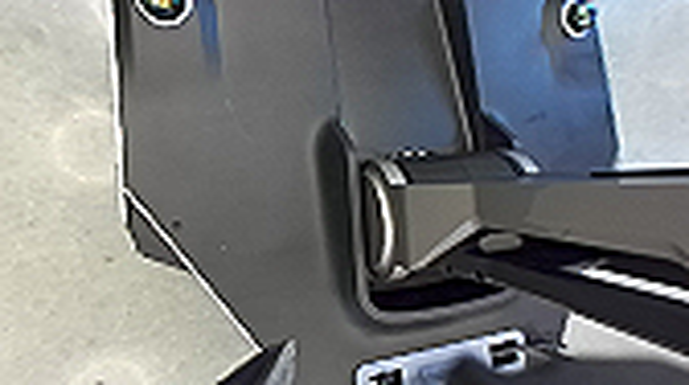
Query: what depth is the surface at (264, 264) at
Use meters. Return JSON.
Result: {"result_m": 0.383}
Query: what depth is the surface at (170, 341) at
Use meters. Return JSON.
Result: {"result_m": 0.667}
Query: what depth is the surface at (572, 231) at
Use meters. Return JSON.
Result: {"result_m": 0.200}
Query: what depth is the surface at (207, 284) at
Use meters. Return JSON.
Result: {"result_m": 0.363}
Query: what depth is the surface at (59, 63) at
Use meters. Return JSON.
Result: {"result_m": 0.611}
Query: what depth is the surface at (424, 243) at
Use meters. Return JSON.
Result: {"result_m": 0.313}
